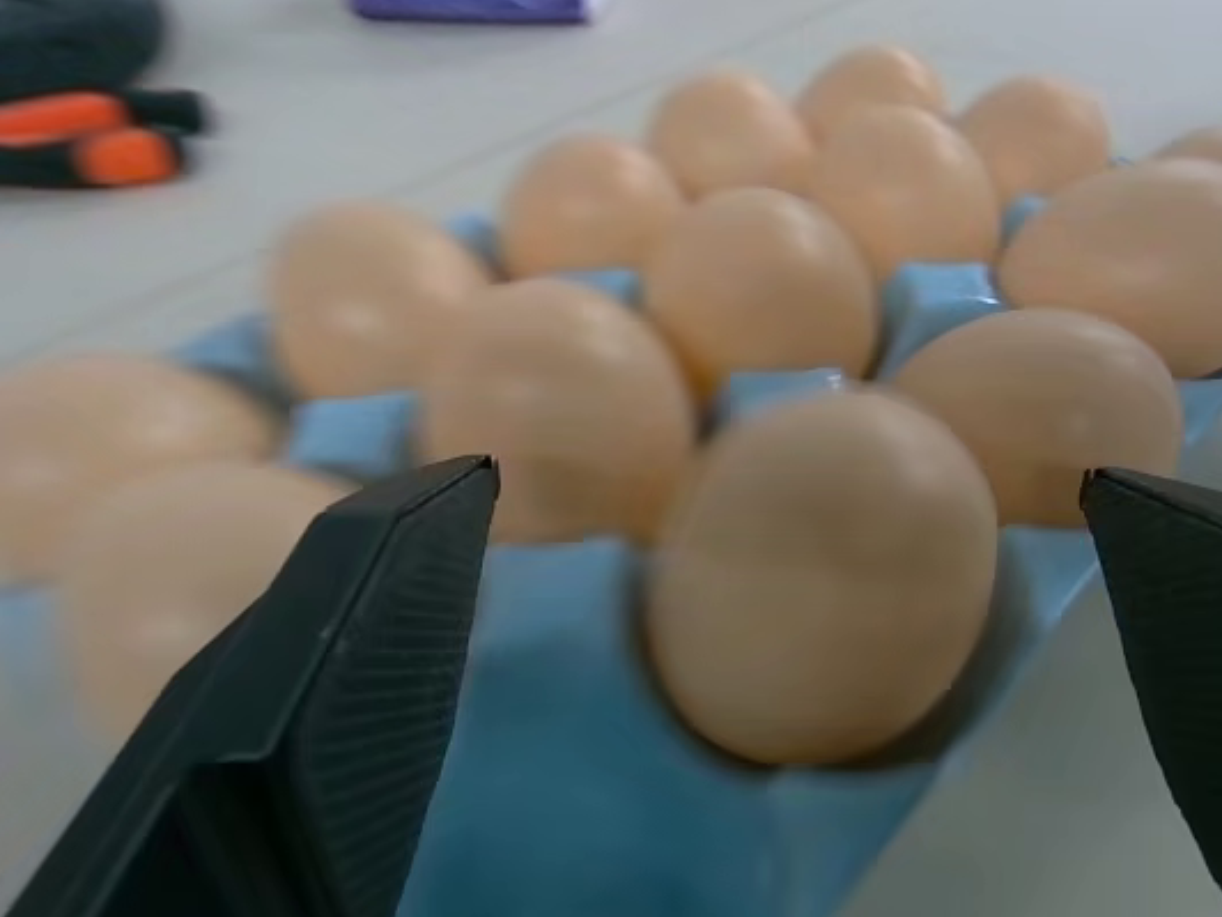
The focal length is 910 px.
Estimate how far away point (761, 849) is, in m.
0.10
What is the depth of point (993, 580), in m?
0.11
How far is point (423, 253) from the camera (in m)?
0.16
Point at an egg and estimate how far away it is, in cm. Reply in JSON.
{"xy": [818, 587], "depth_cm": 10.1}
